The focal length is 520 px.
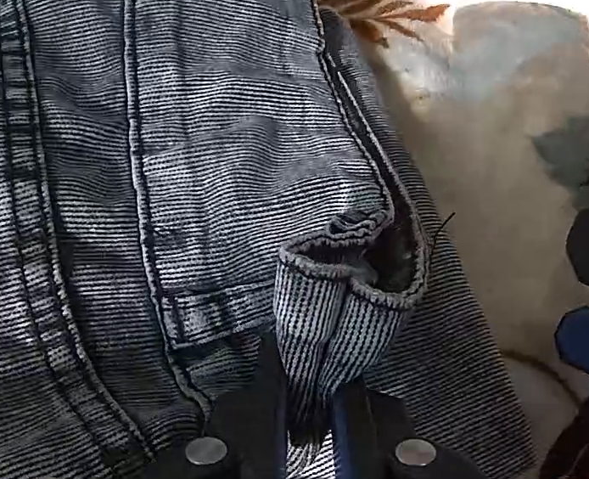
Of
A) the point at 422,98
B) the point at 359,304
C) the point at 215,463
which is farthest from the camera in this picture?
the point at 422,98

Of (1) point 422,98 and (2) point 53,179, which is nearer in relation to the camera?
(2) point 53,179

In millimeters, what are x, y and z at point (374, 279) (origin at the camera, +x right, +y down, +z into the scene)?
(17, 9, 112)

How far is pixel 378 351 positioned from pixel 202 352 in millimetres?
39

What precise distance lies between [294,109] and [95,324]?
0.255ft

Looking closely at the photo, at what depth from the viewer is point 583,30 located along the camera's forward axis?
0.729 feet

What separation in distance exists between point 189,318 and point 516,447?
0.091m

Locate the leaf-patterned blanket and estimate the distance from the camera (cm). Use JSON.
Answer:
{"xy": [543, 77], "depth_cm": 20.7}

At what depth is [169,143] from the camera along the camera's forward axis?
0.129m

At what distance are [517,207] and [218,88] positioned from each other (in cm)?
11.6

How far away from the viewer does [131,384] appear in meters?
0.108

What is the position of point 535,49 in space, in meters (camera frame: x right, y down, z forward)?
(0.113, -0.088, 0.213)

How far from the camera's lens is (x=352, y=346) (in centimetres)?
10.4

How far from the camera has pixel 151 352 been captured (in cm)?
11.2

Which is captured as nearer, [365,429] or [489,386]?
[365,429]

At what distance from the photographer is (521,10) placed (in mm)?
229

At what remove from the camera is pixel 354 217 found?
12.0 centimetres

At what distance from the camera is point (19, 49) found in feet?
0.419
